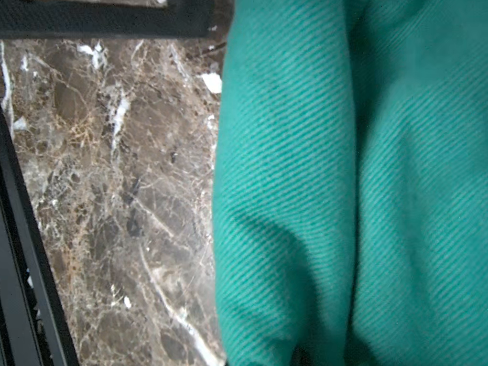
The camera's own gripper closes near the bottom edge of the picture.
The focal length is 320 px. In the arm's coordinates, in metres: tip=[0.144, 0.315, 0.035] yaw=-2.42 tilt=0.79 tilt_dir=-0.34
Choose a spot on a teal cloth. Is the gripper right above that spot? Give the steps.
Teal cloth: at (470, 181)
Going straight down, the gripper lands at: (299, 337)
Offset right in the picture ≈ 0.057 m
Offset up in the picture ≈ 0.047 m
Picture right, in the arm's axes = (cos(yaw), sin(yaw)) = (cos(-2.42), sin(-2.42)) = (-0.751, -0.661)
Picture up, in the arm's axes = (-sin(yaw), cos(yaw)) = (0.661, -0.751)
Move = offset right × picture right + offset up × picture up = 0.057 × (-0.751, -0.661) + 0.047 × (0.661, -0.751) = (-0.012, -0.073) m
Goal = tip + move = (0.144, 0.315) + (-0.012, -0.073) = (0.132, 0.242) m
Length of the move = √((-0.012)² + (-0.073)²) = 0.074 m
Lined up (within 0.02 m)? 0.074 ≥ 0.02, so no
